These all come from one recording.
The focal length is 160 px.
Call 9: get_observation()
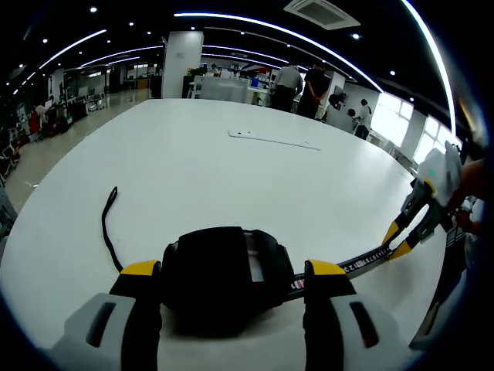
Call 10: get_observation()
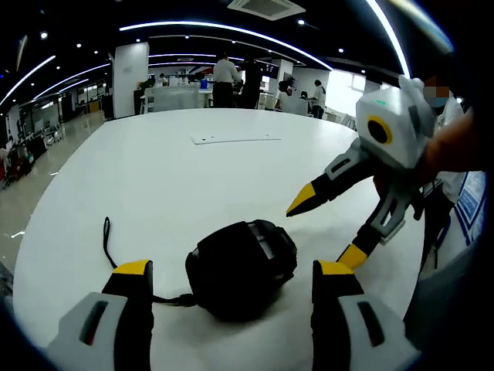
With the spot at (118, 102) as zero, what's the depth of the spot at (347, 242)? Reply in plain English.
Looks like -3.183 meters.

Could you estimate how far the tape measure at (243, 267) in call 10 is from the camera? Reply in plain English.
Its depth is about 0.087 meters.

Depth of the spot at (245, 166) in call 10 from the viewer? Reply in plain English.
Around 0.349 meters.

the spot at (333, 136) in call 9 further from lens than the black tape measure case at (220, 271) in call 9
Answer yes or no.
yes

